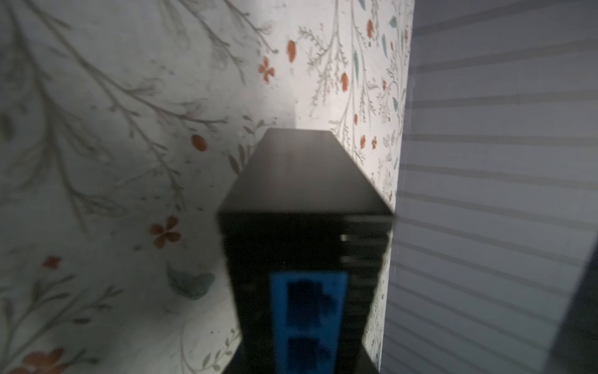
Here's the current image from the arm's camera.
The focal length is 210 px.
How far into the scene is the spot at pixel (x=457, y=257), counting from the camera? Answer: Looking through the camera, the spot at pixel (x=457, y=257) is about 42.3 cm away.
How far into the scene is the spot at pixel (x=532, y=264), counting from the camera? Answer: Looking through the camera, the spot at pixel (x=532, y=264) is about 35.6 cm away.
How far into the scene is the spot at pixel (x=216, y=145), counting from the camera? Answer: Looking through the camera, the spot at pixel (x=216, y=145) is about 10.1 cm away.
